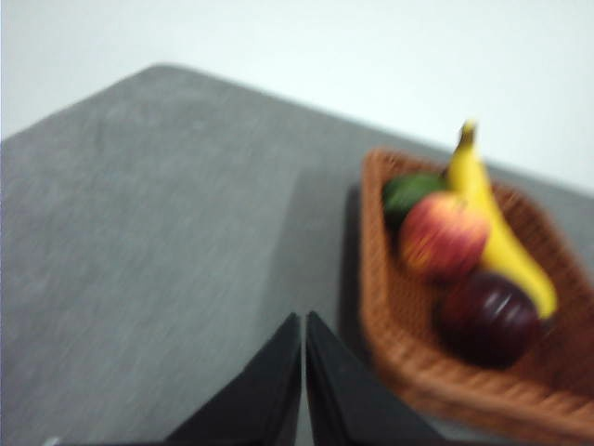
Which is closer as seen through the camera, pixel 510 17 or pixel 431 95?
pixel 510 17

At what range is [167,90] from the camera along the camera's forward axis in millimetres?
609

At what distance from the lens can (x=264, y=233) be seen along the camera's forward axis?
37.8 cm

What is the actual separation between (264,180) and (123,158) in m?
0.142

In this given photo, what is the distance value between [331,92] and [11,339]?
59.0 centimetres

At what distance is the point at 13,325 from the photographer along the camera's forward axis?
9.33 inches

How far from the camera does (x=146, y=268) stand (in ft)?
0.993

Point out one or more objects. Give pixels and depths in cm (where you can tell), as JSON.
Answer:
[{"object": "red-orange fruit", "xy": [443, 237], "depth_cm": 33.2}, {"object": "yellow banana", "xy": [495, 222]}, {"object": "green fruit", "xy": [410, 192], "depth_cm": 40.1}, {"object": "brown wicker basket", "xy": [408, 367], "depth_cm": 21.8}, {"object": "plum", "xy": [489, 319], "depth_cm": 26.6}]

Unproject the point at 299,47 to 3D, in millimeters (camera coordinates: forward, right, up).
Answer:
(671, -8, 279)

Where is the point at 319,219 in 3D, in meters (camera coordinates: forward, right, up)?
(0.426, 0.016, 0.004)

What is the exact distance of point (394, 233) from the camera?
16.20 inches

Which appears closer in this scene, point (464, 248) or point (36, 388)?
point (36, 388)

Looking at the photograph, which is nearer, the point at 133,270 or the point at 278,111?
the point at 133,270

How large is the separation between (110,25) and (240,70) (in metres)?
0.213

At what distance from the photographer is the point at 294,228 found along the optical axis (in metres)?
0.400

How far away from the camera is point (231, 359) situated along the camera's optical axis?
260 millimetres

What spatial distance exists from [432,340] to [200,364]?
0.165 meters

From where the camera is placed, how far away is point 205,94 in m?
0.641
